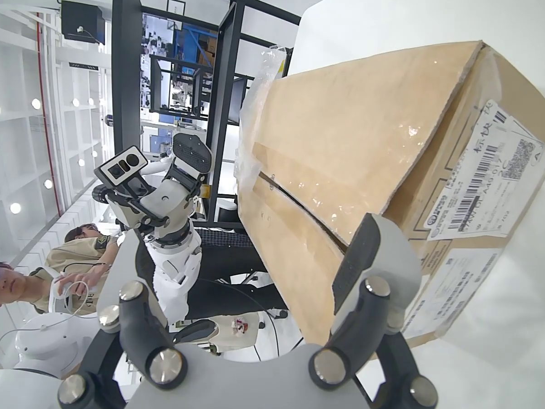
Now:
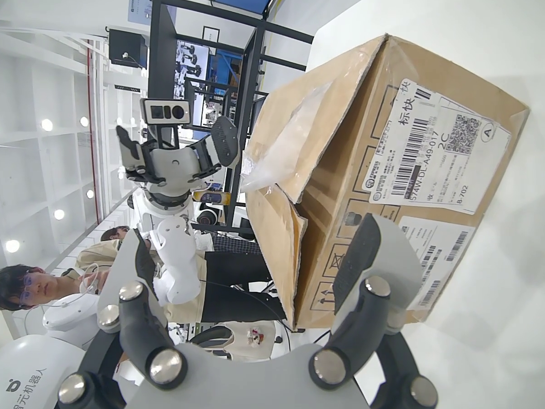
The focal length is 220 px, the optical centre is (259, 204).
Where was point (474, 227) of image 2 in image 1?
[502, 248]
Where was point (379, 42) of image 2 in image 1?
[472, 51]
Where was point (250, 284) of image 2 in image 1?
[233, 277]
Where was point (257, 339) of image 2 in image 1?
[242, 329]
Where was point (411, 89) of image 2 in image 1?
[492, 111]
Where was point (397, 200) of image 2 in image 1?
[451, 234]
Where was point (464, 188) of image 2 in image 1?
[506, 213]
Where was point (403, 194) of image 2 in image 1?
[458, 227]
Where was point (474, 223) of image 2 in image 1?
[504, 244]
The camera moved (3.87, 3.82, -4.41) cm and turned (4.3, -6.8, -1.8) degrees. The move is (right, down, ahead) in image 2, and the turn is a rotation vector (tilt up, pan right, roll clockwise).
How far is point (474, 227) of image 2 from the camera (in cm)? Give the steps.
In image 1: (502, 248)
Lens distortion: too large to triangulate
Estimated depth ≈ 19.7 cm
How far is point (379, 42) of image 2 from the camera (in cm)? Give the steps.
In image 1: (472, 51)
Lens distortion: too large to triangulate
Estimated depth ≈ 12.7 cm
